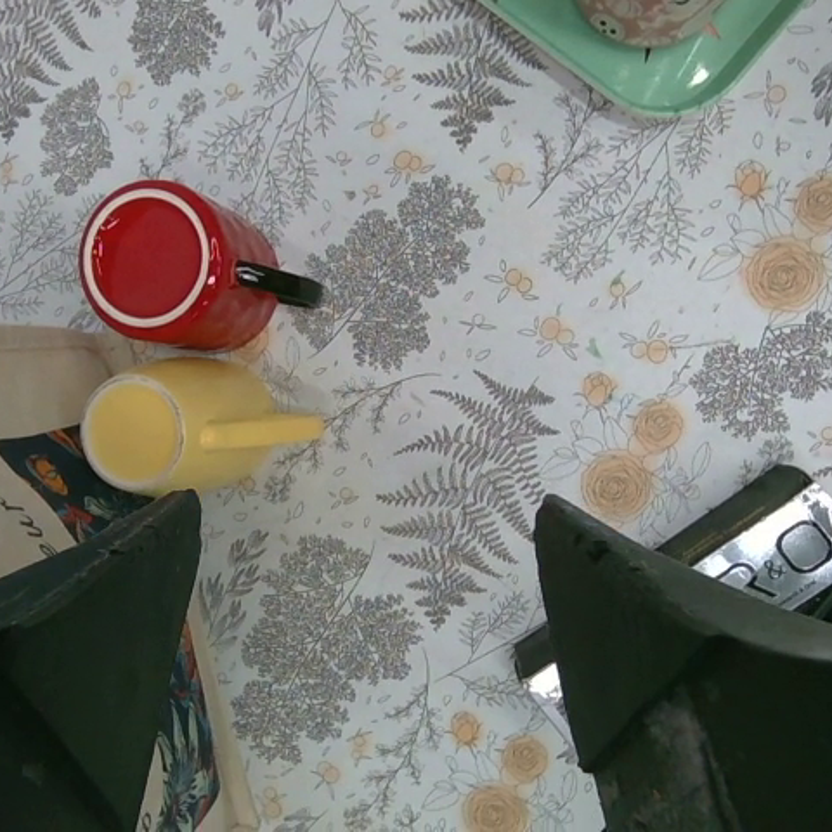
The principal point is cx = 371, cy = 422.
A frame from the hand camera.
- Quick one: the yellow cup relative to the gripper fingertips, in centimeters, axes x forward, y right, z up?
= (17.4, -9.0, 1.9)
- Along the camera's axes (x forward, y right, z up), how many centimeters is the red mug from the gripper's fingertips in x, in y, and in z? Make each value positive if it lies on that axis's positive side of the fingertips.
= (18.9, -9.4, 9.4)
